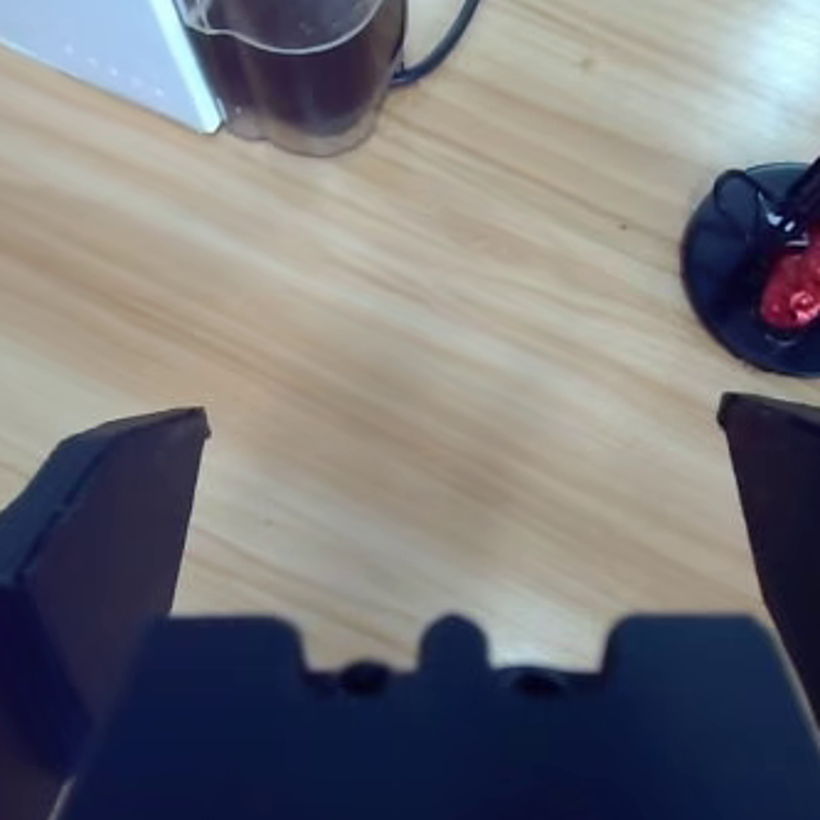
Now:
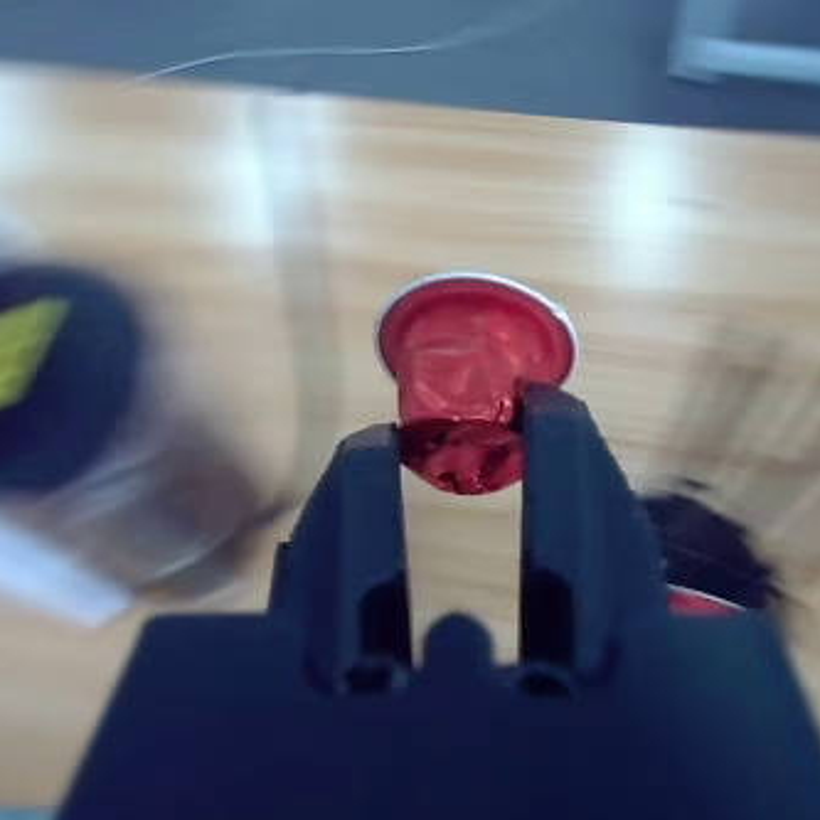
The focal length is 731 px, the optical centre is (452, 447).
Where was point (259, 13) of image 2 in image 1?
out of view
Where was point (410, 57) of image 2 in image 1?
out of view
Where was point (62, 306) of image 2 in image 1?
out of view
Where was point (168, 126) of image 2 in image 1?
out of view
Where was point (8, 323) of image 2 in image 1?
out of view
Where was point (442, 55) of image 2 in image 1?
out of view
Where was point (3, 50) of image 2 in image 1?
out of view
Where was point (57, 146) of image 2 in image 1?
out of view
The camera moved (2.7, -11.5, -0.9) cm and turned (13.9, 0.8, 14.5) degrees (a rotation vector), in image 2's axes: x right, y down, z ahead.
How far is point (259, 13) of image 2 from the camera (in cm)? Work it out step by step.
In image 1: out of view, so can't triangulate
Depth: about 179.4 cm
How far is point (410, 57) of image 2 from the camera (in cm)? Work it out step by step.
In image 1: out of view, so can't triangulate
Depth: about 170.4 cm
